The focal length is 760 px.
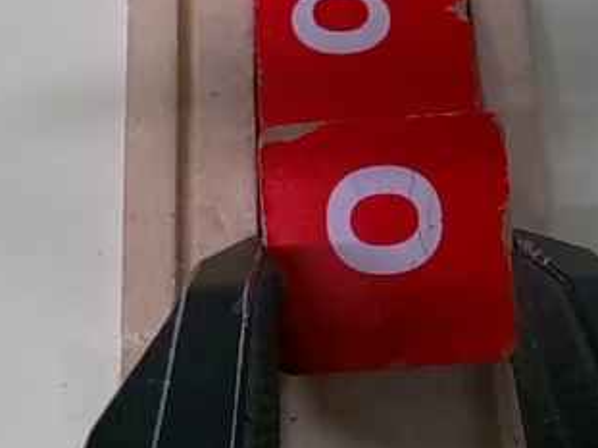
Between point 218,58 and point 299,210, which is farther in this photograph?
point 218,58

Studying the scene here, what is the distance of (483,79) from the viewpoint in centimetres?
12.9

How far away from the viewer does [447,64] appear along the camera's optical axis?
0.363ft

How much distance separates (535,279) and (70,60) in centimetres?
9.6

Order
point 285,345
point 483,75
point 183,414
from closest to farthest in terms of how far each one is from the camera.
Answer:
point 183,414 → point 285,345 → point 483,75

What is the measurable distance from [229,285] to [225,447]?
1.9 centimetres

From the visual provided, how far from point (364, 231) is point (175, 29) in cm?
5.9

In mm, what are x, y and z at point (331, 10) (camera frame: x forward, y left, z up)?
(112, -5, 32)

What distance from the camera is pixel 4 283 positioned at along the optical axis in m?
0.131

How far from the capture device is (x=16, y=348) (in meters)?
0.128

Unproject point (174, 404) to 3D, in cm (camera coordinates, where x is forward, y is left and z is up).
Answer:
(6.6, 1.1, -1.6)

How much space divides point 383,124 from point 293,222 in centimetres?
1.7

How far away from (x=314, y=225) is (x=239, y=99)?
0.043 metres

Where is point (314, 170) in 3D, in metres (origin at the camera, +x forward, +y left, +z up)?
(0.095, -0.002, 0.007)

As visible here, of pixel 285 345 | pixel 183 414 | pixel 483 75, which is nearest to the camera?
pixel 183 414

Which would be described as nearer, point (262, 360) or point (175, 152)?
point (262, 360)

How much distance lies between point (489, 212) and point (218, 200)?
49 millimetres

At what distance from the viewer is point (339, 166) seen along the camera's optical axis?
95mm

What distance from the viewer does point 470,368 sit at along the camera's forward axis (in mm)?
115

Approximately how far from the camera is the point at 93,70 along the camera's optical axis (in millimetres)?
140

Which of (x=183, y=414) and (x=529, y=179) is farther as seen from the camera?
(x=529, y=179)

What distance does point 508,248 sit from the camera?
0.092 m

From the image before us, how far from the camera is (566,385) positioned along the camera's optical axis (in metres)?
0.074
